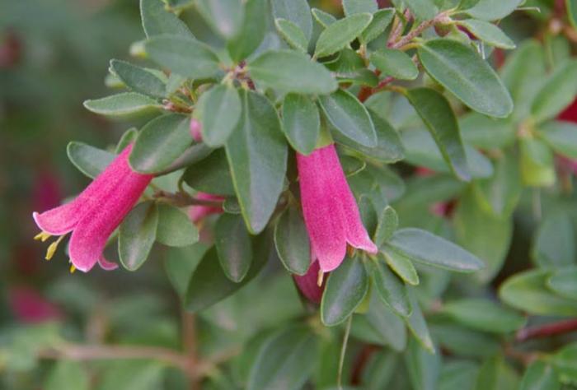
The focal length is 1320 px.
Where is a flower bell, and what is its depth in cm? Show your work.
Position in the image: (95, 214)
Edges: (49, 258), (131, 145)
Apparent size = √((131 - 49)² + (258 - 145)²) = 140 px
True size ≈ 2.7 cm
Distance from the camera = focal length · true size / apparent size = 1320 · 2.7 / 140 = 25.5 cm
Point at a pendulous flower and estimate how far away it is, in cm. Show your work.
Position in the image: (330, 209)
Edges: (315, 150), (340, 263)
Apparent size = √((340 - 315)² + (263 - 150)²) = 116 px
True size ≈ 2.2 cm
Distance from the camera = focal length · true size / apparent size = 1320 · 2.2 / 116 = 25.0 cm
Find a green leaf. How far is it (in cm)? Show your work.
Position in the image: (257, 160)
Edges: (254, 92), (257, 232)
Apparent size = √((257 - 254)² + (232 - 92)²) = 140 px
True size ≈ 2.5 cm
Distance from the camera = focal length · true size / apparent size = 1320 · 2.5 / 140 = 23.6 cm
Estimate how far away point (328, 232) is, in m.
0.247
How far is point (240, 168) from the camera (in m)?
0.231
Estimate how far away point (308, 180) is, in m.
0.247
